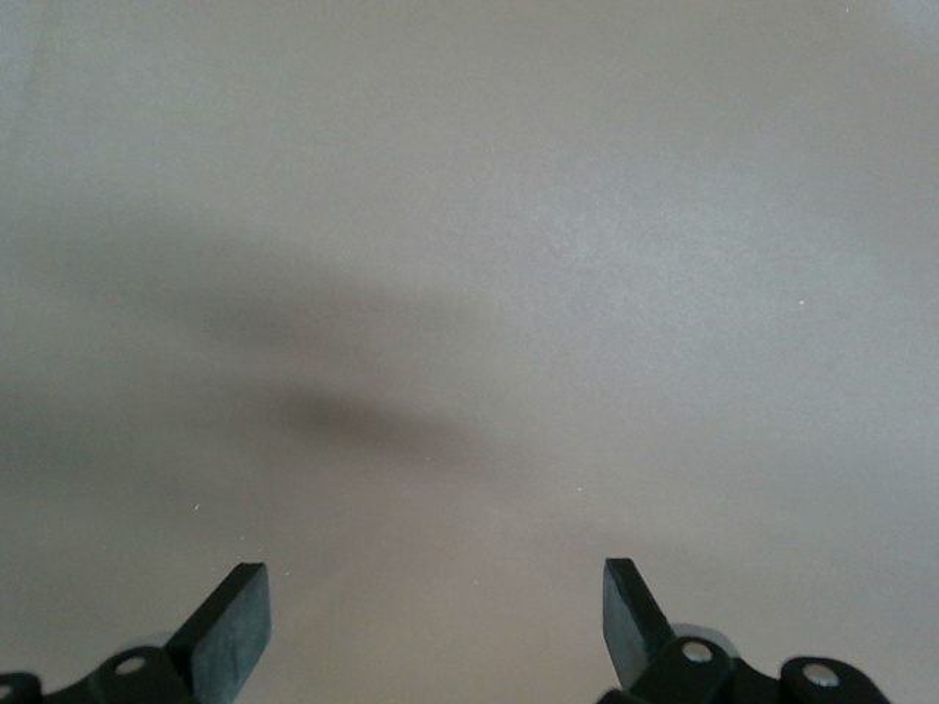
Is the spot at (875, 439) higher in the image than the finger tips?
yep
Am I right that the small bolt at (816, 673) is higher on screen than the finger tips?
nope
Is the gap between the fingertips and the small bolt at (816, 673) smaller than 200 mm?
yep
